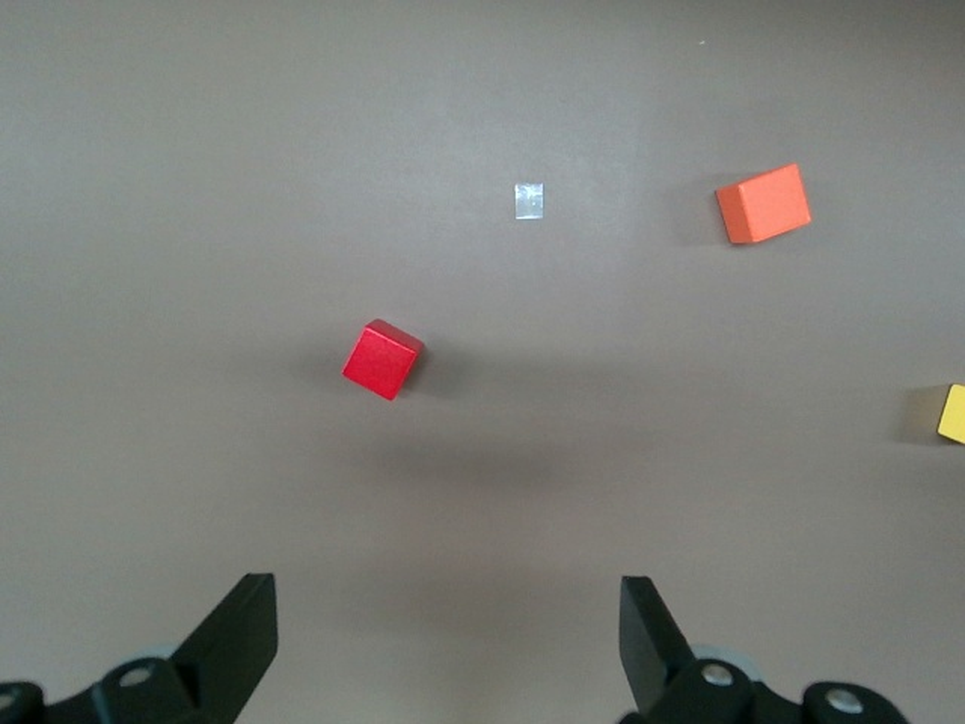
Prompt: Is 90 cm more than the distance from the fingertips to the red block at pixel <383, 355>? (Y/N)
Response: Y

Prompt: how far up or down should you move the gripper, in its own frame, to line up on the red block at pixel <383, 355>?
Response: up: 4.4 cm

